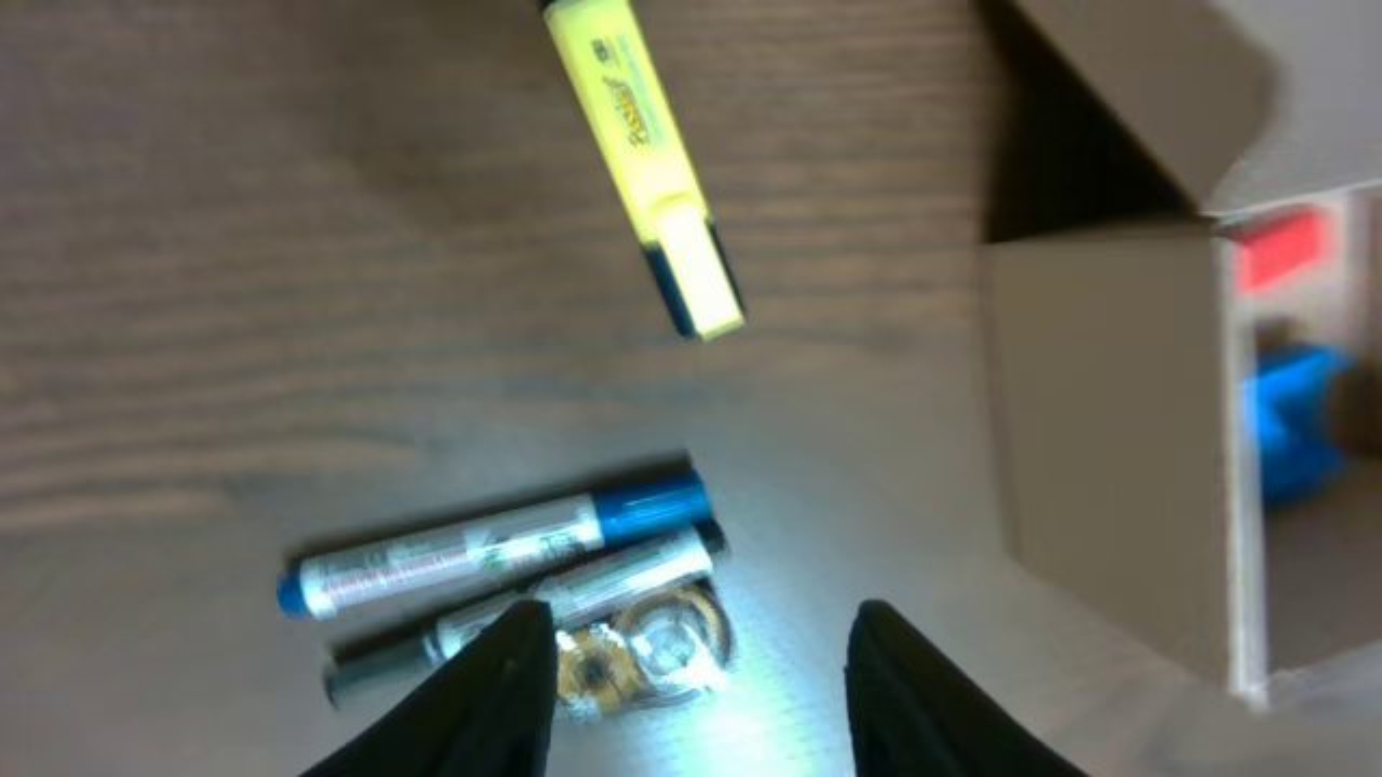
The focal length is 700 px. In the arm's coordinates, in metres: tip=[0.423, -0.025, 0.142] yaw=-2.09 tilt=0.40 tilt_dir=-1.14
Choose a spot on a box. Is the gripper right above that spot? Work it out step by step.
Box: pixel (1197, 106)
Spot straight below the gripper: (588, 428)
Gap right in the picture ≈ 0.135 m
Gap up in the picture ≈ 0.092 m
Picture right, in the arm's axes = (cos(yaw), sin(yaw)) = (cos(-2.09), sin(-2.09)) = (-0.496, -0.868)
Picture up, in the arm's axes = (-sin(yaw), cos(yaw)) = (0.868, -0.496)
Move = gap right · picture right + gap up · picture up = 0.135 · (-0.496, -0.868) + 0.092 · (0.868, -0.496) = (0.013, -0.163) m
New position = tip + move = (0.423, -0.025) + (0.013, -0.163) = (0.436, -0.188) m
Length of the move = √(0.013² + (-0.163)²) = 0.164 m
Lined up (within 0.02 m)? 0.164 ≥ 0.02, so no
